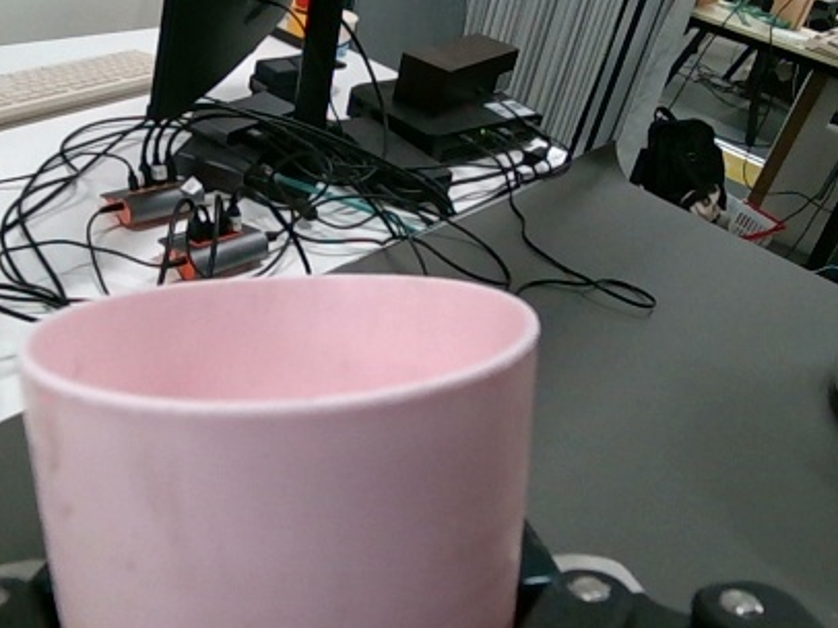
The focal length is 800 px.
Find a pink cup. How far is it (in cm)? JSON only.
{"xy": [283, 498], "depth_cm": 8.2}
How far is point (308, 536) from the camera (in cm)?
8.4
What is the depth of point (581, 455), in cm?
67.7
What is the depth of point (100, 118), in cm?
105.2
